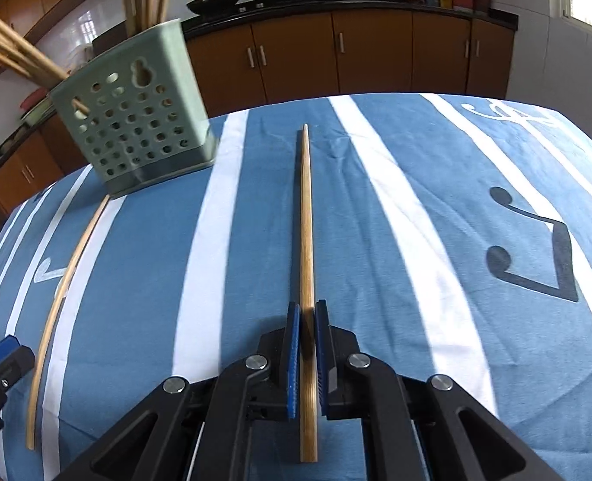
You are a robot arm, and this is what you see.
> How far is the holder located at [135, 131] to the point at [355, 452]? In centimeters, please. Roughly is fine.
about 27 centimeters
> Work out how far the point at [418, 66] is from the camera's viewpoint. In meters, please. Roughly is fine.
about 1.09 meters
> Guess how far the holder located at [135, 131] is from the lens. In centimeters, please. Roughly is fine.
about 19 centimeters
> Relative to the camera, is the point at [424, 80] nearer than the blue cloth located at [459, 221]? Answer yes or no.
no
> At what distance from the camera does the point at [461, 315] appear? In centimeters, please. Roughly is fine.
about 11 centimeters
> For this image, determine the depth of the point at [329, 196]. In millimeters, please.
about 185 millimeters
